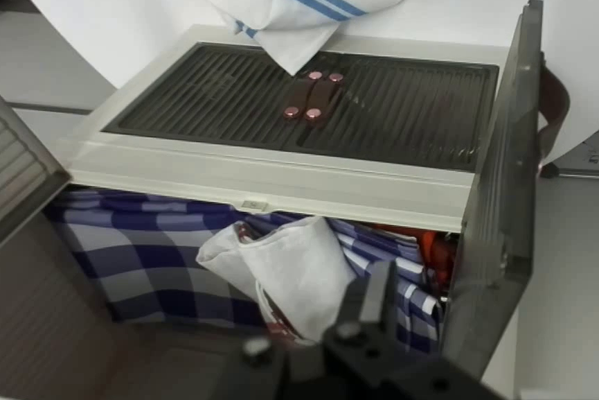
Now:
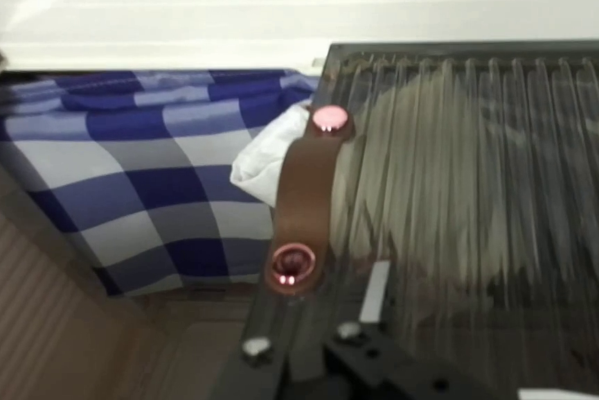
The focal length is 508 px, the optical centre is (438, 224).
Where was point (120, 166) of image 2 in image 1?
[130, 242]
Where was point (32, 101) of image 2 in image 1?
[83, 201]
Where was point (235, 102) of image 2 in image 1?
[200, 216]
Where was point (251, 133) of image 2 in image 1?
[212, 232]
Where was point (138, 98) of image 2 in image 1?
[144, 206]
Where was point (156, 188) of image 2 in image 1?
[152, 256]
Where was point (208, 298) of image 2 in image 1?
[183, 331]
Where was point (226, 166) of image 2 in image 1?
[197, 248]
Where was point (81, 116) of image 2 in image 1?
[109, 213]
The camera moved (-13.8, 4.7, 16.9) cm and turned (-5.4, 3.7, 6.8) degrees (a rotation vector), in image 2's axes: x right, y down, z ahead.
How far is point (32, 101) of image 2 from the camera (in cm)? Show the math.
In image 1: (83, 201)
Lens distortion: small
Without the rotation = (83, 201) rotated by (5.4, -3.7, -6.8) degrees = (27, 197)
Parallax in y = 197 - 101 = 96 px
Pixels from centre = 197 - 224 = -27 px
Depth = (focal length · move down - pixels from centre · move ahead) / parallax = (508 · 4.7 - (-27) · 16.9) / 96 = (2387.6 - (-456.3)) / 96 = 2843.9 / 96 = 29.6 cm
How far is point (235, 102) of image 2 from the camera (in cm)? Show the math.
In image 1: (200, 216)
Lens distortion: small
Without the rotation = (200, 216) rotated by (5.4, -3.7, -6.8) degrees = (156, 198)
Parallax in y = 198 - 102 = 96 px
Pixels from centre = 198 - 224 = -26 px
Depth = (focal length · move down - pixels from centre · move ahead) / parallax = (508 · 4.7 - (-26) · 16.9) / 96 = (2387.6 - (-439.4)) / 96 = 2827 / 96 = 29.4 cm
